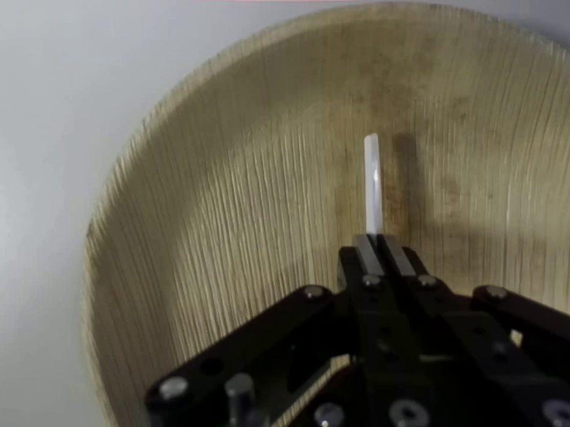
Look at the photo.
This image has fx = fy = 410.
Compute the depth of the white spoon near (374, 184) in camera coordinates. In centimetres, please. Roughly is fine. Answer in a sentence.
Relative to the camera, the white spoon near (374, 184) sits at a depth of 17 centimetres.
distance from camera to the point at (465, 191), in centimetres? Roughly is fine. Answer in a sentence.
Relative to the camera, the point at (465, 191) sits at a depth of 18 centimetres.
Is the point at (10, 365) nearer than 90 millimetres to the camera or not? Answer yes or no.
no
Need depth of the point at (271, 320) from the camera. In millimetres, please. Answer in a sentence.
From the lens, the point at (271, 320) is about 107 millimetres away.
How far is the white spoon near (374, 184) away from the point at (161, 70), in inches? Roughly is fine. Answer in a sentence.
The point at (161, 70) lies at a distance from the white spoon near (374, 184) of about 4 inches.
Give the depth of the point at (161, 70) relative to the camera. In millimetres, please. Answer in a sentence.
Along the camera's viewing axis, the point at (161, 70) is 189 millimetres out.
